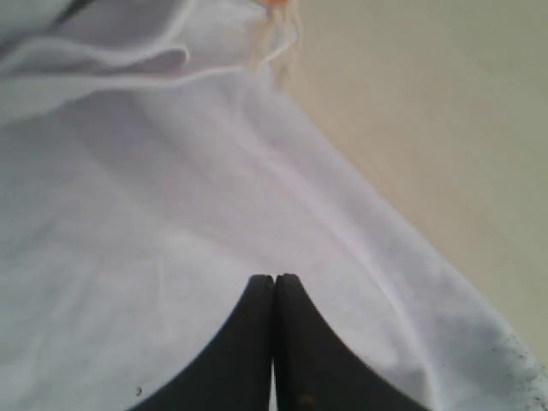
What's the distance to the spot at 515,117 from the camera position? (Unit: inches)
8.0 in

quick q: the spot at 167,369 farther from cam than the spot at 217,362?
Yes

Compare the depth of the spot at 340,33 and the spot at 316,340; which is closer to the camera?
The spot at 316,340

